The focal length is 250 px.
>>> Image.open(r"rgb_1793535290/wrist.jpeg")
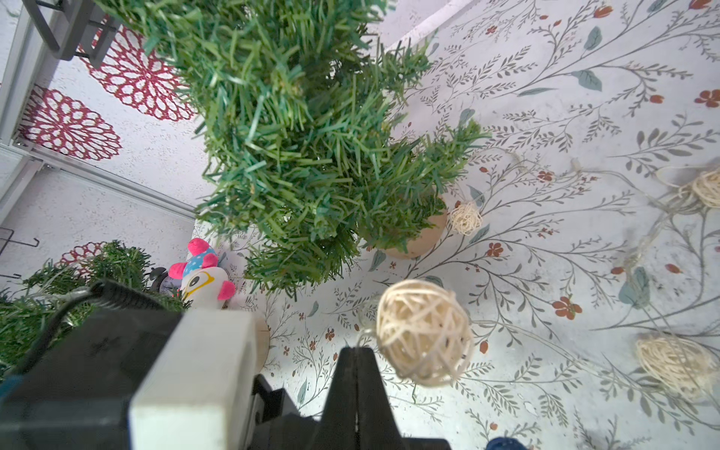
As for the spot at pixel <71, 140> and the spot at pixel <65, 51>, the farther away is the spot at pixel <71, 140>.
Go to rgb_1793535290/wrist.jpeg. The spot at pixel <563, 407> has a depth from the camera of 21 cm.
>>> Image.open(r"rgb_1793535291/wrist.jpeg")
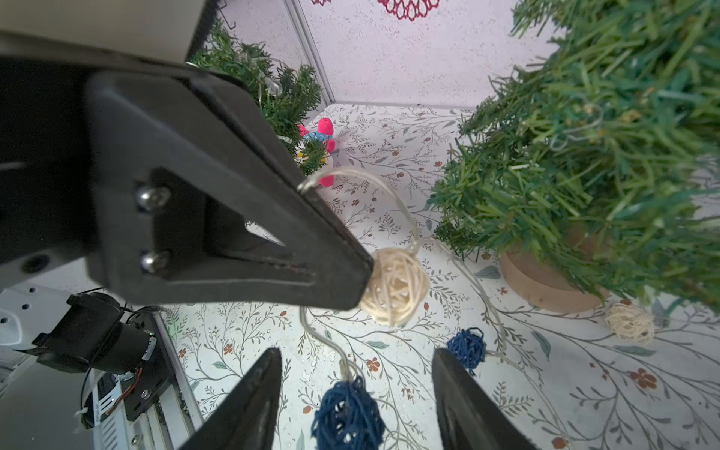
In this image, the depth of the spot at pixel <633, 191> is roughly 12 cm.
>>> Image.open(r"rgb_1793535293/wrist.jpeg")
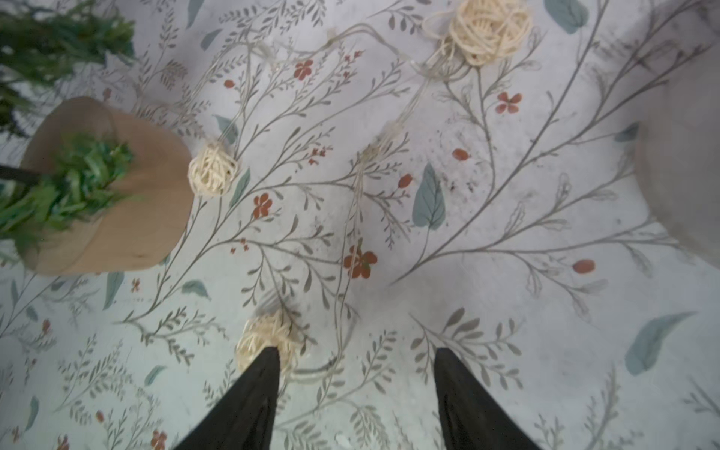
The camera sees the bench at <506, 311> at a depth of 12 cm.
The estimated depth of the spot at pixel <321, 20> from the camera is 17 cm.
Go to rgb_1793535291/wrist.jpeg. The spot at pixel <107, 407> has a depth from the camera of 40 cm.
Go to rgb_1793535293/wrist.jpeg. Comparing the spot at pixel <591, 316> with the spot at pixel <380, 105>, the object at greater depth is the spot at pixel <380, 105>.
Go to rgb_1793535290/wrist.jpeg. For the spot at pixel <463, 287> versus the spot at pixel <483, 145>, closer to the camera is the spot at pixel <463, 287>.
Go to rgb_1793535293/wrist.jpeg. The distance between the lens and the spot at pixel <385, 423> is 13 cm.
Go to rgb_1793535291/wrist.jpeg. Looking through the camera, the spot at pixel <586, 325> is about 26 cm away.
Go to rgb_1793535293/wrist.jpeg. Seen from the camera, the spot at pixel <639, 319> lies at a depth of 11 cm.
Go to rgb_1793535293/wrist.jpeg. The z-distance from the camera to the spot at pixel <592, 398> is 11 cm.
